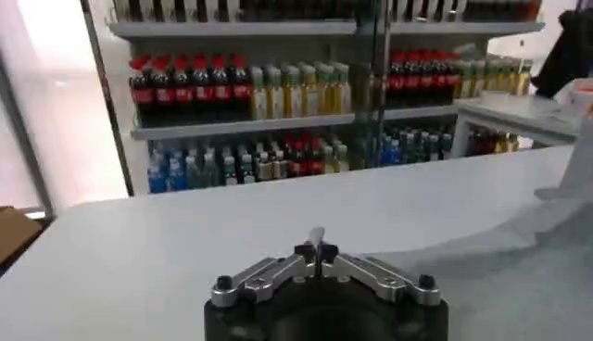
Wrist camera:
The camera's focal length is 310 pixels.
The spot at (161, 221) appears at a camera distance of 412 mm.
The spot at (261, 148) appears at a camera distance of 1351 mm.
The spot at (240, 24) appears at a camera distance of 1094 mm.
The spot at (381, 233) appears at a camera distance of 379 mm.
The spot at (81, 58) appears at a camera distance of 1489 mm.
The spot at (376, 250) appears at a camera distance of 349 mm.
